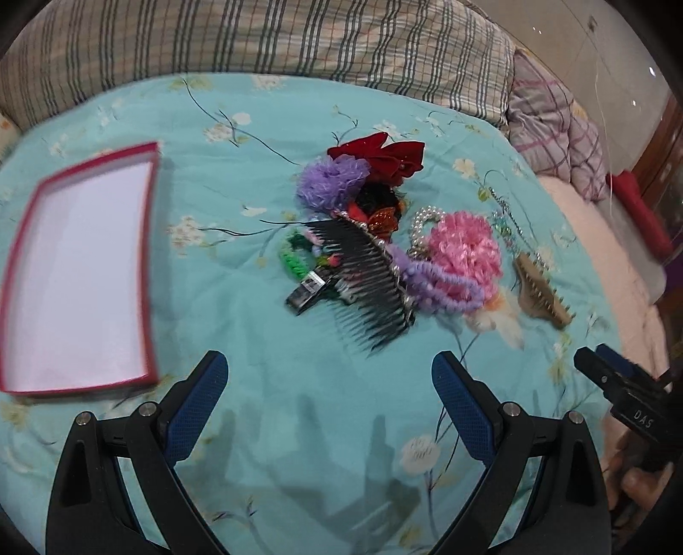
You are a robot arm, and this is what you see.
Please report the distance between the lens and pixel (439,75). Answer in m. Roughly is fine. That's 0.45 m.
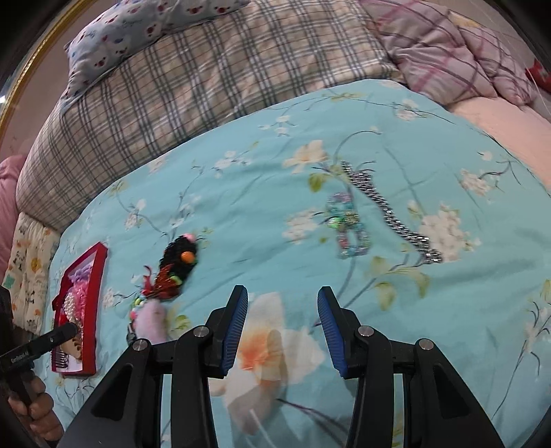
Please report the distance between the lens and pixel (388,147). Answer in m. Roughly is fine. That's 0.23 m.
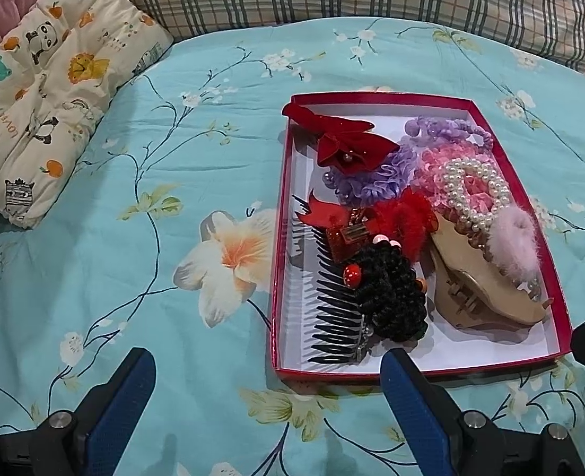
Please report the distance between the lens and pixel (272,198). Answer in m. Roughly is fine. That's 0.29 m.
